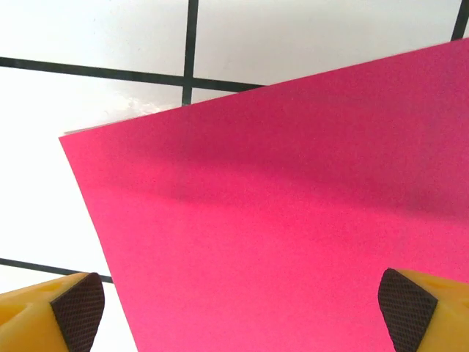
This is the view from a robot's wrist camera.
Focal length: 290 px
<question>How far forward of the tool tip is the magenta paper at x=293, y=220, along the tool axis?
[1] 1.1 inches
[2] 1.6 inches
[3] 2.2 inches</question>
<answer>2</answer>
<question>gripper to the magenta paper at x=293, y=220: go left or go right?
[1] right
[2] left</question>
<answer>1</answer>
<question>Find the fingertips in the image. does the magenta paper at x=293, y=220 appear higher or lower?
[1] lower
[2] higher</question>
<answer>2</answer>
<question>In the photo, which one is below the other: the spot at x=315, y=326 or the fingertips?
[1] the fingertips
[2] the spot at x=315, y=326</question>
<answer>2</answer>
